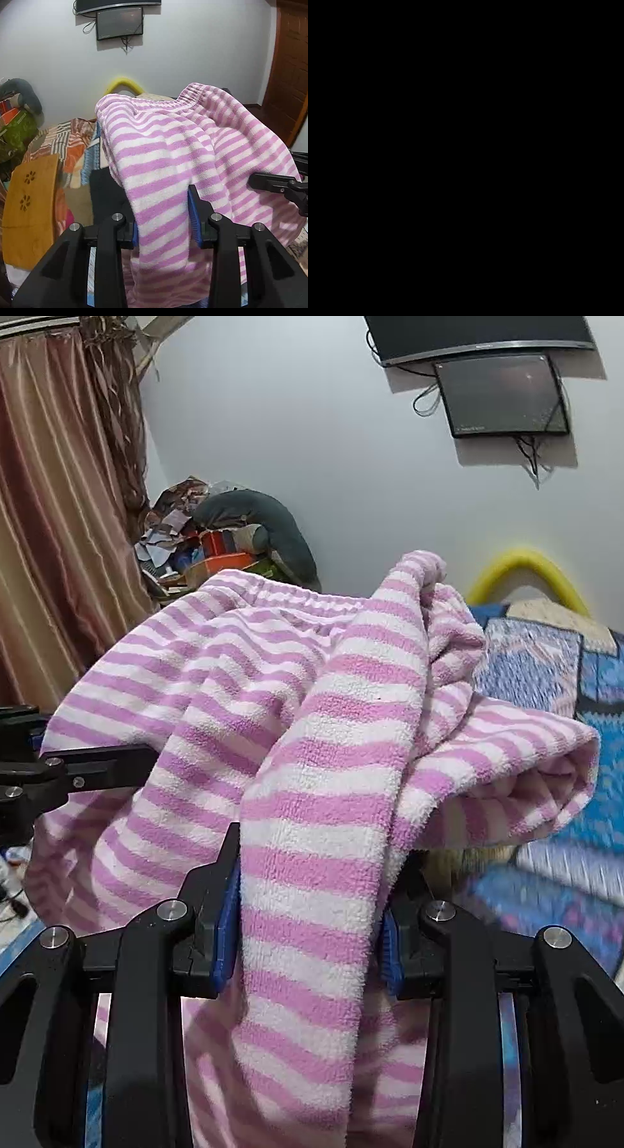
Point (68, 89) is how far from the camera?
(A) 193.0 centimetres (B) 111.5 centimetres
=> B
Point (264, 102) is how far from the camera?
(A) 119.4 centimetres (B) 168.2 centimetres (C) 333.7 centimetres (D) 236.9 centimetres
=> B
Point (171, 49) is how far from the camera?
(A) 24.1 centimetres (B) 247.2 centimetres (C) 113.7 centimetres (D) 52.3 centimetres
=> C
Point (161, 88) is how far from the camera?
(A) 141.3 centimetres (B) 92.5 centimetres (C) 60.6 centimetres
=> A
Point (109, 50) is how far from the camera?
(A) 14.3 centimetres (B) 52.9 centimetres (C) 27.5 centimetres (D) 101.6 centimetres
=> D
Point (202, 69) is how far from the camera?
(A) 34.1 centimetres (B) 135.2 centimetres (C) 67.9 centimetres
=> B
